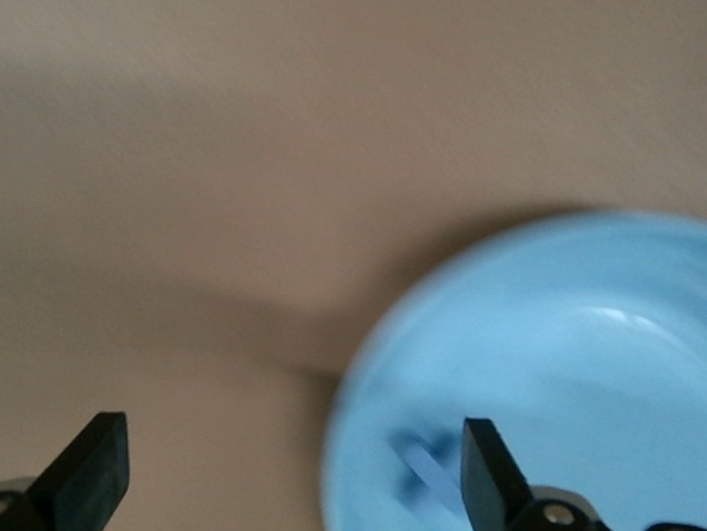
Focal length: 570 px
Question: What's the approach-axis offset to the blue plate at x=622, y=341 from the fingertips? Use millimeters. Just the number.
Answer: 51

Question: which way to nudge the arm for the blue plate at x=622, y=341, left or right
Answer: right

